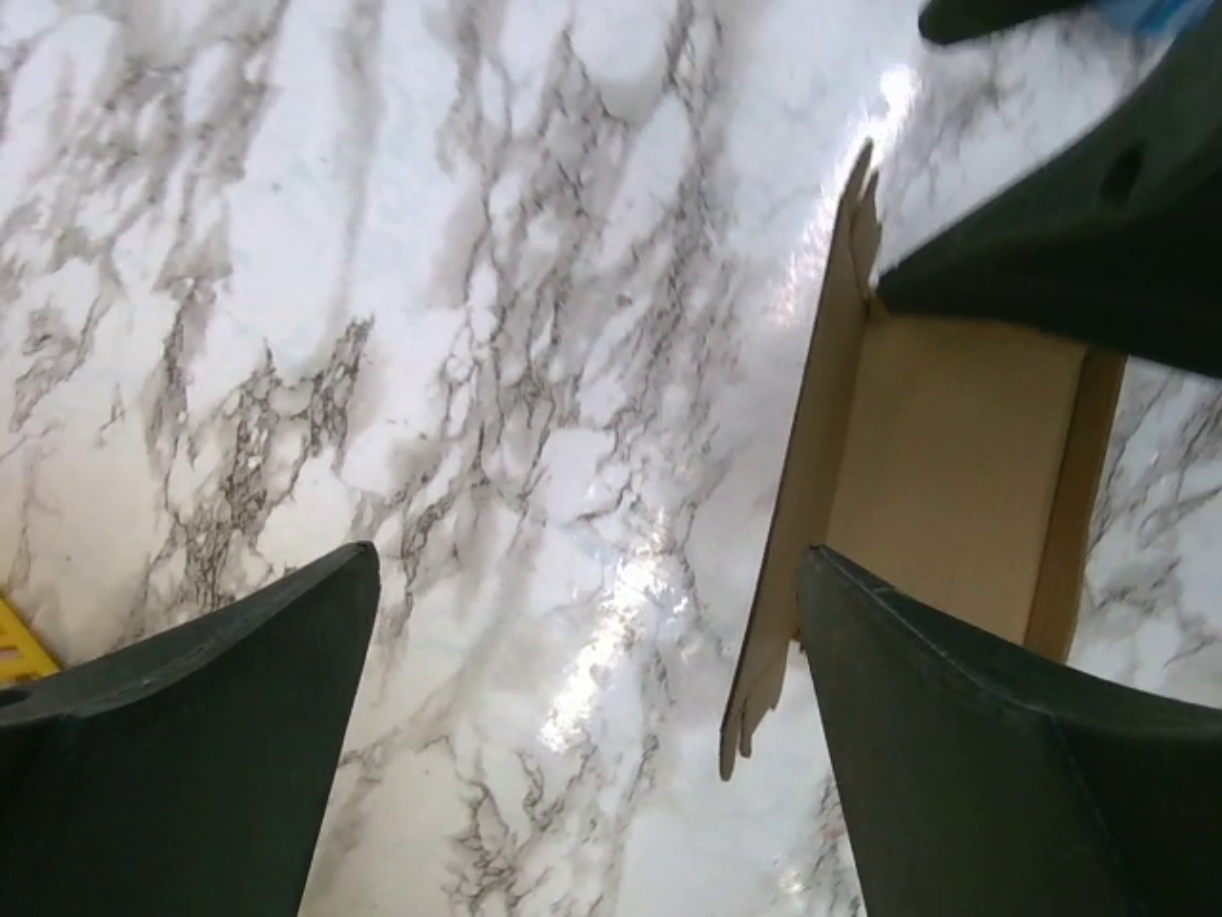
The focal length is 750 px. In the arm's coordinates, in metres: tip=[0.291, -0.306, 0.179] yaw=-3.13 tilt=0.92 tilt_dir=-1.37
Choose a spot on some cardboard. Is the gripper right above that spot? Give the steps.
Cardboard: at (948, 440)
Where the gripper would land: (696, 522)
Offset right in the picture ≈ 0.096 m
Offset up in the picture ≈ 0.031 m
Picture right, in the arm's axes = (cos(yaw), sin(yaw)) = (cos(-3.13), sin(-3.13)) = (-1.000, -0.012)
Picture up, in the arm's axes = (-sin(yaw), cos(yaw)) = (0.012, -1.000)
Move = offset right × picture right + offset up × picture up = 0.096 × (-1.000, -0.012) + 0.031 × (0.012, -1.000) = (-0.096, -0.032) m
Goal = tip + move = (0.291, -0.306) + (-0.096, -0.032) = (0.195, -0.338) m
Length of the move = √((-0.096)² + (-0.032)²) = 0.101 m
Lined up (within 0.02 m)? 0.101 ≥ 0.02, so no
